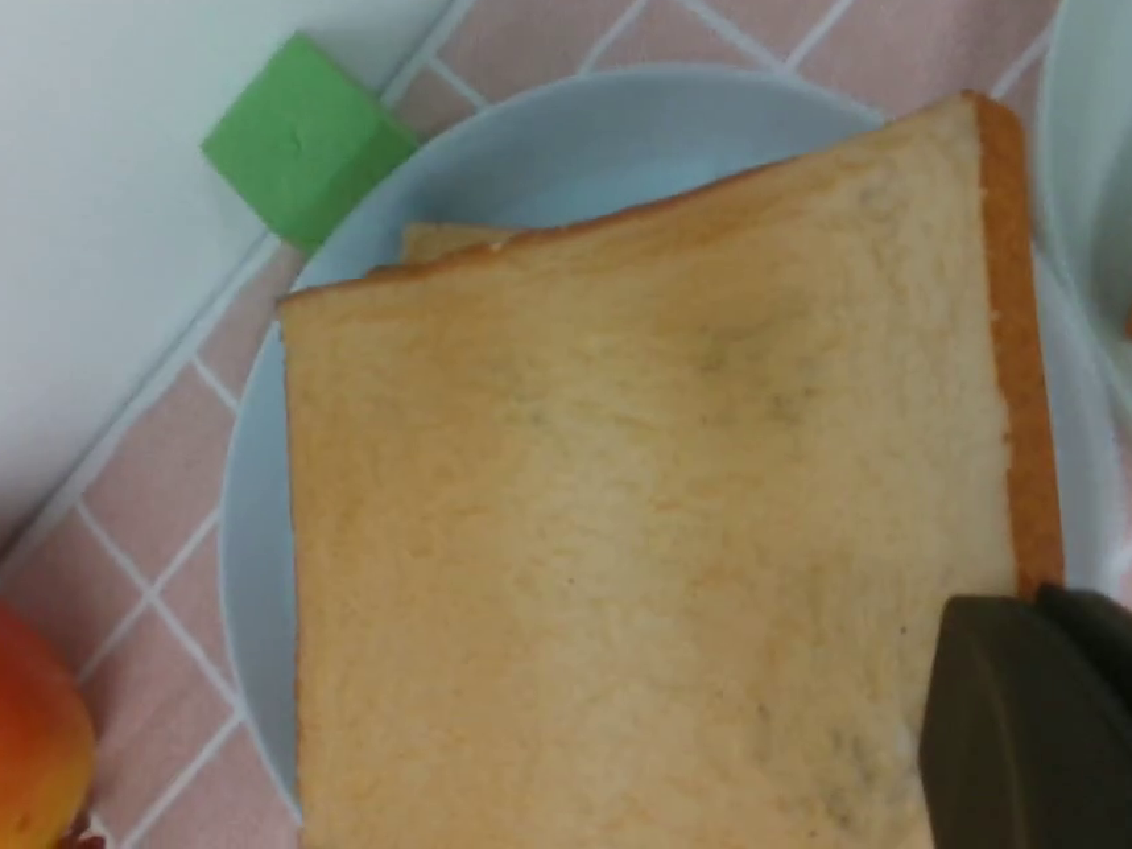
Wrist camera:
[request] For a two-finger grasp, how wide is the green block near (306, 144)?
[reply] 0.038 m.
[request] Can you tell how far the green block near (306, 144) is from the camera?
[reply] 0.280 m.
